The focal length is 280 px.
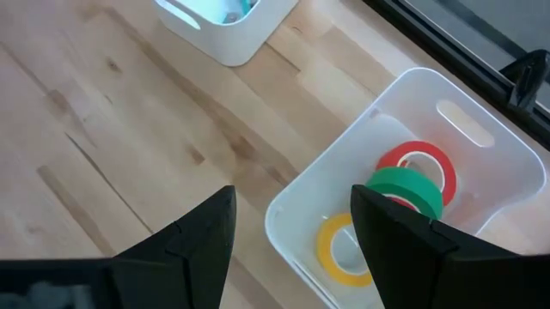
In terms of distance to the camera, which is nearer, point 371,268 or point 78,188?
point 371,268

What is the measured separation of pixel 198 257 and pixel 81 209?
0.887ft

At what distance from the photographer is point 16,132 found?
29.0 centimetres

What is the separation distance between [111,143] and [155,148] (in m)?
0.047

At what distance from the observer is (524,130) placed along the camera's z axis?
1.003 ft

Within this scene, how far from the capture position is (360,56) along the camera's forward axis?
32.6 cm

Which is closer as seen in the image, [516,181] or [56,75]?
[516,181]

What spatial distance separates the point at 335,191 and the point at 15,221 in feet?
1.026

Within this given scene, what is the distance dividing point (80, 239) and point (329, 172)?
25.1cm

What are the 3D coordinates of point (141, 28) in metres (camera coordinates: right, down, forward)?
(-0.156, -0.148, 0.326)

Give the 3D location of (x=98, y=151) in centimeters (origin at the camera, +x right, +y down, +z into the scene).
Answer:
(-18.2, -0.3, 28.8)

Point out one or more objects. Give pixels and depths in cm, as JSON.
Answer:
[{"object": "white bin", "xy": [302, 196], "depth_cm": 28.1}]

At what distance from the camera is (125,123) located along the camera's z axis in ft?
0.972

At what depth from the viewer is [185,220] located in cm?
7.5

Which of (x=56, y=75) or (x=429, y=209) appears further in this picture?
(x=56, y=75)

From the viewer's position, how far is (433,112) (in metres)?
0.260

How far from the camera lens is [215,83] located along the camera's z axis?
0.311 metres

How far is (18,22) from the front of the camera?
0.323m
